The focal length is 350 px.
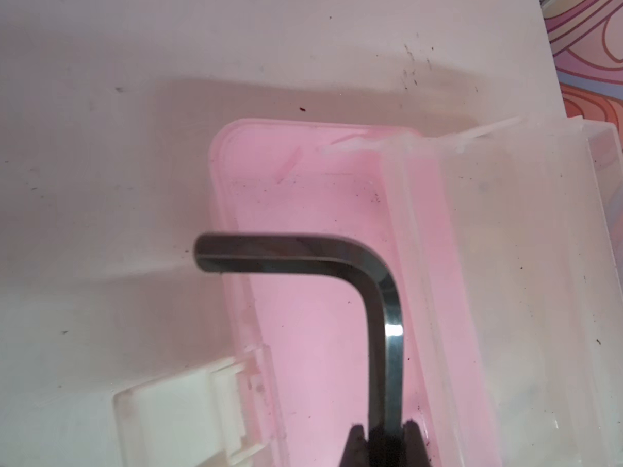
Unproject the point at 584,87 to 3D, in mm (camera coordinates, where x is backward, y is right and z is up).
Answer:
(-502, 444, 223)

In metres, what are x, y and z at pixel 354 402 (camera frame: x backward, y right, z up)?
(-0.255, 0.033, -0.120)

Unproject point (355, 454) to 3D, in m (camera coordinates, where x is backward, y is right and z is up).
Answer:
(-0.078, 0.010, -0.048)

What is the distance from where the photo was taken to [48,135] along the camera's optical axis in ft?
0.738

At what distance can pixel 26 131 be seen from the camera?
0.727 ft

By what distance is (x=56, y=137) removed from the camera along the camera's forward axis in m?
0.226

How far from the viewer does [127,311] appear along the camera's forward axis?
0.721 feet

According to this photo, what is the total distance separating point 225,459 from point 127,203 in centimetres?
14.9

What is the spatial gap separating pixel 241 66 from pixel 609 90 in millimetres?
550

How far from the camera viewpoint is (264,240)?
0.080 m

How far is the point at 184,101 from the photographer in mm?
257

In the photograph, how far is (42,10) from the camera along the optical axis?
0.778 ft

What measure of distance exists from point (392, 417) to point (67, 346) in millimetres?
196

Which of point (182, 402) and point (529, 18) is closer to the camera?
point (182, 402)

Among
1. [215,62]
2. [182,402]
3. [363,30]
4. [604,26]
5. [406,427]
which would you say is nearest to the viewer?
[406,427]

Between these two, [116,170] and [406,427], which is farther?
[116,170]

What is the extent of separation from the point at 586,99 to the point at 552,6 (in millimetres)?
166

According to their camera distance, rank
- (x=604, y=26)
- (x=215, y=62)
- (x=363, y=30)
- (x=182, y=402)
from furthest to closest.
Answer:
(x=604, y=26) → (x=363, y=30) → (x=215, y=62) → (x=182, y=402)

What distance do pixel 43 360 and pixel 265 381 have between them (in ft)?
0.387

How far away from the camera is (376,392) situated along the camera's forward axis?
78 millimetres

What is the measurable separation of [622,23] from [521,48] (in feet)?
0.559

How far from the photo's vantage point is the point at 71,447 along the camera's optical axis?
199 mm
